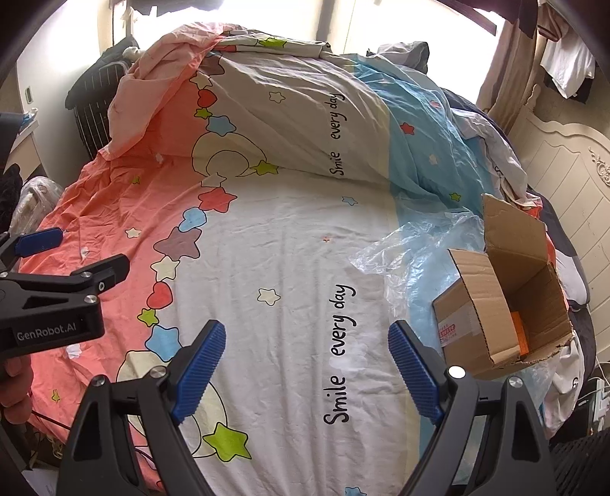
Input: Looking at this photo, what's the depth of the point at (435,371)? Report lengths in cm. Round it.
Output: 7 centimeters
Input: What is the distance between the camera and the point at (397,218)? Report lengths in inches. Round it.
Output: 19 inches
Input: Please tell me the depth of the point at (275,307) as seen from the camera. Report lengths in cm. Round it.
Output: 33 centimeters
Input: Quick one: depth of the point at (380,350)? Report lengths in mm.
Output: 316 millimeters
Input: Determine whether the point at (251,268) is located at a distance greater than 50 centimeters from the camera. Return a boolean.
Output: False
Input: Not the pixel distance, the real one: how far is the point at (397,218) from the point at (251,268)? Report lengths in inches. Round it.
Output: 13 inches
